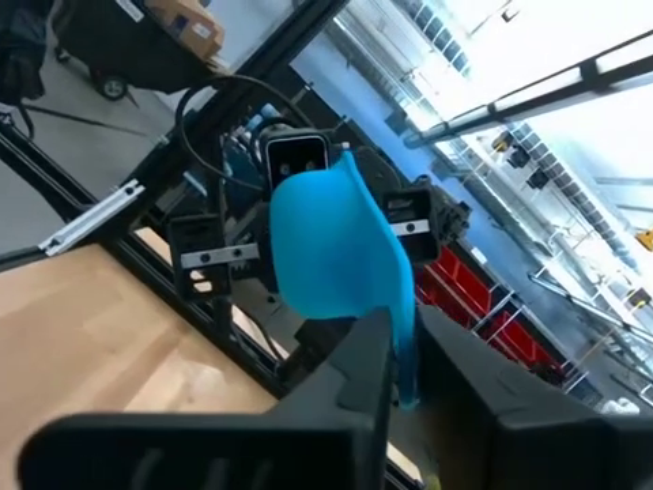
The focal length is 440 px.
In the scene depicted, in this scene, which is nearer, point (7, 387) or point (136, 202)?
point (7, 387)

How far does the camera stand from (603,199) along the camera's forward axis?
407.0cm

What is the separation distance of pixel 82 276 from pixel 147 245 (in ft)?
0.505

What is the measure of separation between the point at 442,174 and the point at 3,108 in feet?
14.862

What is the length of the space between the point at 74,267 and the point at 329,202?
53.5cm

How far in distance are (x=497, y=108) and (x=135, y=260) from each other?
2.997 m

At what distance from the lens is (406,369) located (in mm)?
95

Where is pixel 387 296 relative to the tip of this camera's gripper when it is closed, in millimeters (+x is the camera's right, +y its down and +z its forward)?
(-3, -6, 1)

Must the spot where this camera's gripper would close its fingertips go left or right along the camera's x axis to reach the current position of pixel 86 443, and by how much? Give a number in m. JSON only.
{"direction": "left", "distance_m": 0.038}

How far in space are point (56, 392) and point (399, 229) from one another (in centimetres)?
33.3

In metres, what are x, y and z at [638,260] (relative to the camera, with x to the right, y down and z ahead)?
(3.088, 0.154, 4.123)

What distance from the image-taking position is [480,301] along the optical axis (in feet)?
14.627

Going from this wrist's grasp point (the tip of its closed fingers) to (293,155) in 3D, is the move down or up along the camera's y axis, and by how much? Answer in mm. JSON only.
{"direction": "up", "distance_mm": 83}

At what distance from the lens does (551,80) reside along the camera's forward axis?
230.3 centimetres

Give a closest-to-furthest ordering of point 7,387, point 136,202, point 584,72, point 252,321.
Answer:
point 7,387 < point 136,202 < point 252,321 < point 584,72

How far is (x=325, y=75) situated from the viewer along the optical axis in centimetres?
475.0

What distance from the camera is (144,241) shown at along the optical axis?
76.0cm

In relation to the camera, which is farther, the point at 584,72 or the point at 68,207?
the point at 584,72

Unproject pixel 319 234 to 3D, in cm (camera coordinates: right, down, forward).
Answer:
(-0.2, -0.3, 13.5)

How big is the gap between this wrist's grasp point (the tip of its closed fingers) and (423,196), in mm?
224

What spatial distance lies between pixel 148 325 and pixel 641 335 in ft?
17.184

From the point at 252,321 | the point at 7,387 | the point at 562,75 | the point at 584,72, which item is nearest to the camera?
the point at 7,387

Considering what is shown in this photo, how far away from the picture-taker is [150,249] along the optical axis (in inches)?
28.12

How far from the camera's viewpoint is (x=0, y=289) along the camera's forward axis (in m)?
0.449

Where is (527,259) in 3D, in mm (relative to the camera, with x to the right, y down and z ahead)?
(2209, 157, 4695)

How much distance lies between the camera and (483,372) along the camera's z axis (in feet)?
0.224

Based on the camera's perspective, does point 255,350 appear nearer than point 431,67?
Yes
